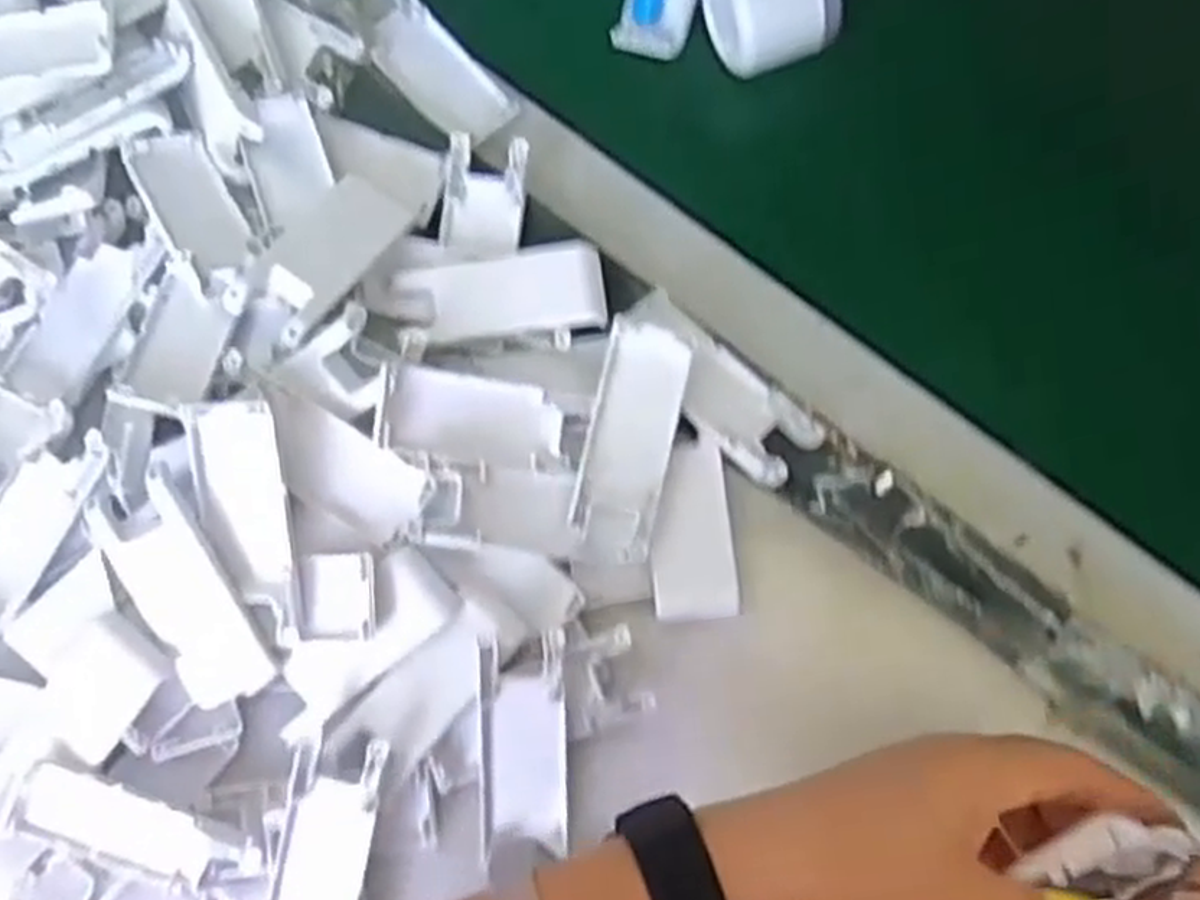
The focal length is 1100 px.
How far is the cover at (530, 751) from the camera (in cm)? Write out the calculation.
Edge pixels: (546, 640), (550, 853)
Actual size ≈ 9.4 cm
Size in the image = √((550 − 546)² + (853 − 640)²) = 213 px
Distance = focal length × actual size / size in the image = 1100 × 9.4 / 213 = 48.5 cm
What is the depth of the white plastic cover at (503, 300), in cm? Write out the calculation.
Edge pixels: (375, 310), (604, 283)
Actual size ≈ 11.0 cm
Size in the image = √((604 − 375)² + (310 − 283)²) = 231 px
Distance = focal length × actual size / size in the image = 1100 × 11.0 / 231 = 52.4 cm
